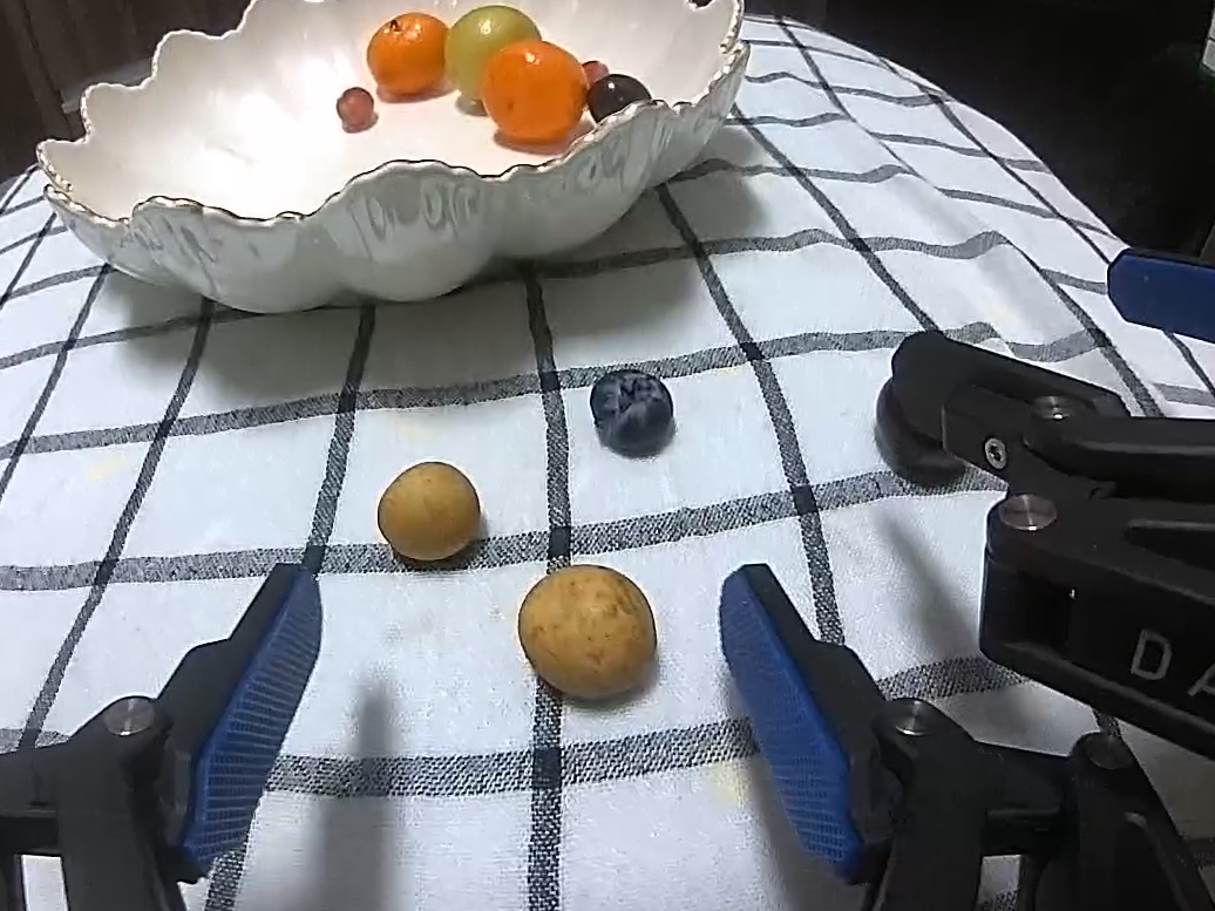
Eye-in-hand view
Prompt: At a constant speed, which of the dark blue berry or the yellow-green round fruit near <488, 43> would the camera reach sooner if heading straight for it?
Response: the dark blue berry

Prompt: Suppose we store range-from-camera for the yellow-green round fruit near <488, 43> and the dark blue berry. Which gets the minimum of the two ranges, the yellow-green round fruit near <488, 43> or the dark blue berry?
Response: the dark blue berry

